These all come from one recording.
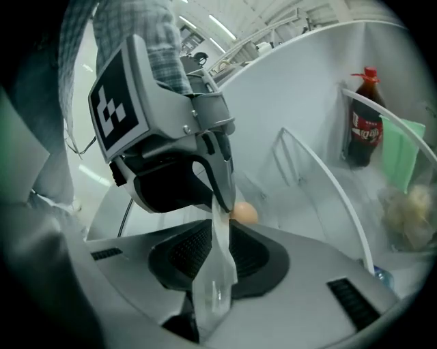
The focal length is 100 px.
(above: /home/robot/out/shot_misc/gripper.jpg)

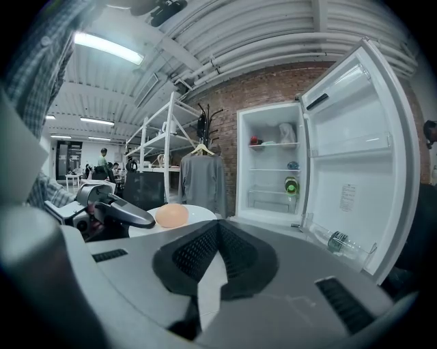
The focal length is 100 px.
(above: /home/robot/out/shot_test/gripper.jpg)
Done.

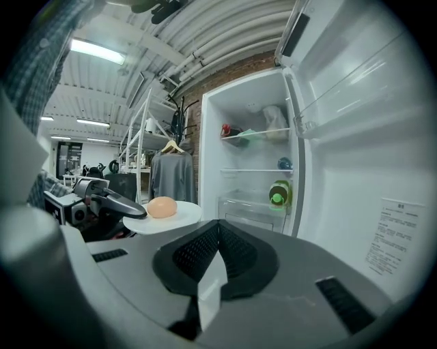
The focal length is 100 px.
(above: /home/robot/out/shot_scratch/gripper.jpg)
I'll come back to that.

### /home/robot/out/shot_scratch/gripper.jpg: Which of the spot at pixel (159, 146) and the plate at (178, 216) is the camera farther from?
the spot at pixel (159, 146)

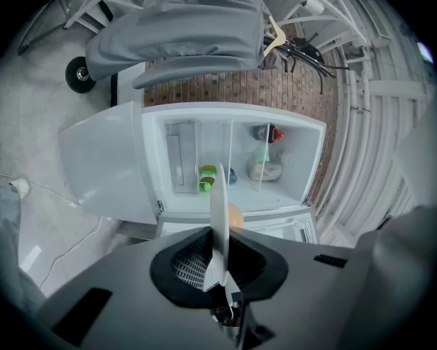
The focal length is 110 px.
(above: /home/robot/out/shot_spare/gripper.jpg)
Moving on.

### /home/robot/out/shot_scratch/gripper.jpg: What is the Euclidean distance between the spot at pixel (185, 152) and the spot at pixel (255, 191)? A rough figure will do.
65 cm

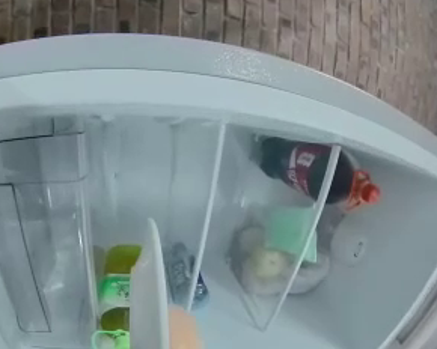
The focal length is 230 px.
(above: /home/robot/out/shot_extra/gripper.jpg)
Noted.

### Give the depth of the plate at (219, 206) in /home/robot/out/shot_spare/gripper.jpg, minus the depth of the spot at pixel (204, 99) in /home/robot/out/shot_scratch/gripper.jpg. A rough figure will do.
-44 cm

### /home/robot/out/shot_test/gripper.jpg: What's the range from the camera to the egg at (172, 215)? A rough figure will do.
16 cm

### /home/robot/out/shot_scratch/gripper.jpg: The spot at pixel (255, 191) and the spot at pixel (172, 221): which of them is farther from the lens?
the spot at pixel (255, 191)

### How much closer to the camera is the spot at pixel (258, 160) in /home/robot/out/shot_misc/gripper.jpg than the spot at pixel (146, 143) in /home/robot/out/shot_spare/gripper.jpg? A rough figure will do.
8 cm

